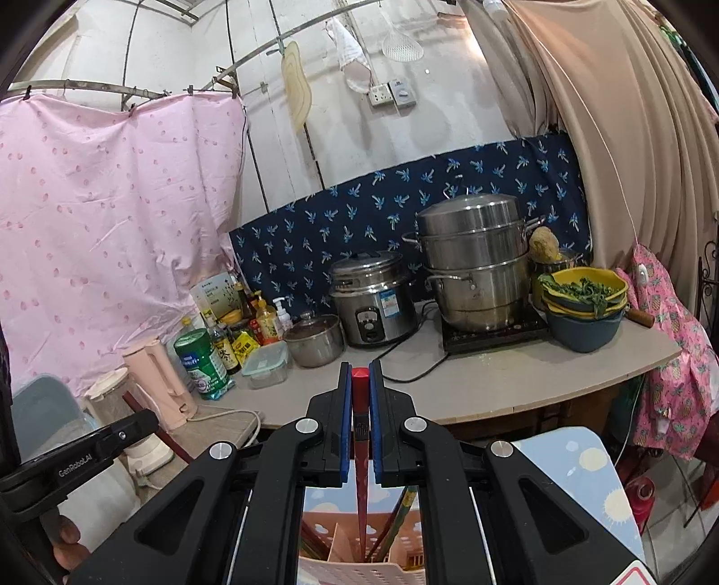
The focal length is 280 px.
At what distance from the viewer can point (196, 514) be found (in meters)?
0.037

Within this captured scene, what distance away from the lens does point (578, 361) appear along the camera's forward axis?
47.7cm

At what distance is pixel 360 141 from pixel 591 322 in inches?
39.82

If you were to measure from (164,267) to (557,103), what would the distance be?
150.9cm

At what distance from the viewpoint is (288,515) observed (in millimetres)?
41

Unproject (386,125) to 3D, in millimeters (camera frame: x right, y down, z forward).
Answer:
(100, -704, 947)

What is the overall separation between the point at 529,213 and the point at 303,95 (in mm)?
874

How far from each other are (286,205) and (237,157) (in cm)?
38.6

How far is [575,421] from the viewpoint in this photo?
0.535 m

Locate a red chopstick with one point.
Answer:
(360, 405)

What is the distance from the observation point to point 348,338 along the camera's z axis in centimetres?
87.1

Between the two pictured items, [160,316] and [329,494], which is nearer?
[329,494]

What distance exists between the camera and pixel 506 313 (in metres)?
0.626

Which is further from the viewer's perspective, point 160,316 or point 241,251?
point 241,251

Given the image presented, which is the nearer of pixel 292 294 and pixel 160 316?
pixel 160 316

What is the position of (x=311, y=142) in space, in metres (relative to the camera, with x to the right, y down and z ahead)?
(-0.211, -0.675, 1.030)

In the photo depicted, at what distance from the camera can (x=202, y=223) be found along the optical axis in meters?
0.948

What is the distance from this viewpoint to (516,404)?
449mm
